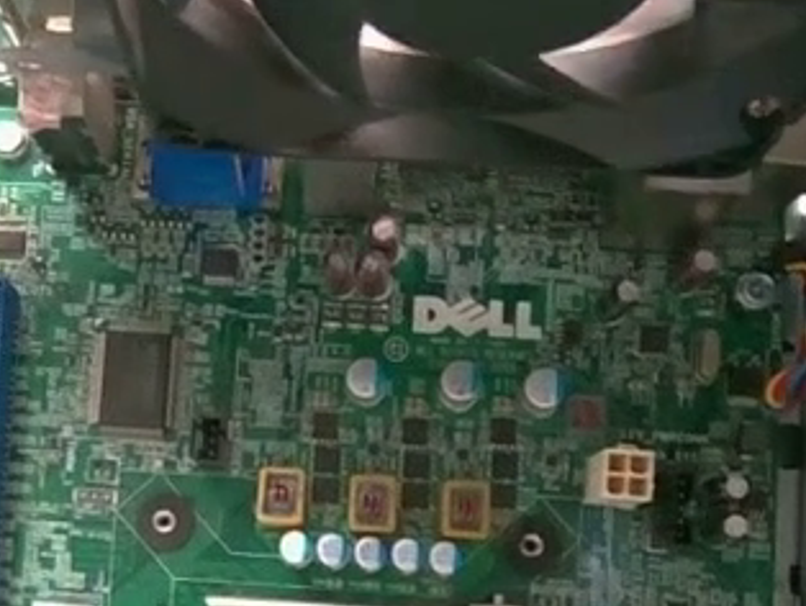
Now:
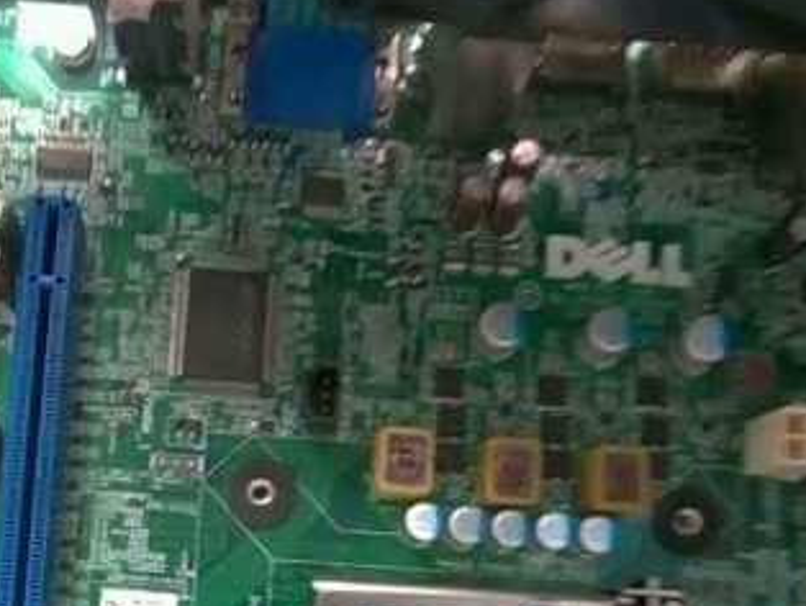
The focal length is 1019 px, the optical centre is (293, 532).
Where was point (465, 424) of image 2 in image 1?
[339, 462]
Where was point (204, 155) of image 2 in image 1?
[119, 233]
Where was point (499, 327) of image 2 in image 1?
[362, 380]
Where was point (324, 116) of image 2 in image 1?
[216, 200]
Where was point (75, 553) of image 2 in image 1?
[11, 572]
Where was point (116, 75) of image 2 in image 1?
[46, 167]
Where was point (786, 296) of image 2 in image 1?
[627, 345]
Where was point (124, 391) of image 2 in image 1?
[51, 436]
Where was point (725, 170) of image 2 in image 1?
[572, 236]
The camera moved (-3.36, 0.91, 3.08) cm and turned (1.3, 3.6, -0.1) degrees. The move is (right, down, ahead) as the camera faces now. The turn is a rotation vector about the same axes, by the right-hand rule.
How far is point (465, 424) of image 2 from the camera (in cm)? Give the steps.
Match in image 1: (339, 462)
Lens distortion: small
With the camera's turn undone = (339, 462) rotated by (-1.3, -3.6, 0.1) degrees = (275, 485)
Disparity in x = 275 - 465 = -190 px
Pixels from centre = 275 - 293 = -18 px
Depth = (focal length * move right - pixels from centre * move ahead) / disparity = (1019 * (-3.36) - (-18) * 3.08) / (-190) = (-3423.84 - (-55.44)) / (-190) = -3368.4 / (-190) = 17.7 cm
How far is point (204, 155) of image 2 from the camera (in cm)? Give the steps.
Match in image 1: (119, 233)
Lens distortion: small
With the camera's turn undone = (119, 233) rotated by (-1.3, -3.6, 0.1) degrees = (54, 254)
Disparity in x = 54 - 204 = -150 px
Pixels from centre = 54 - 293 = -239 px
Depth = (focal length * move right - pixels from centre * move ahead) / disparity = (1019 * (-3.36) - (-239) * 3.08) / (-150) = (-3423.84 - (-736.12)) / (-150) = -2687.72 / (-150) = 17.9 cm
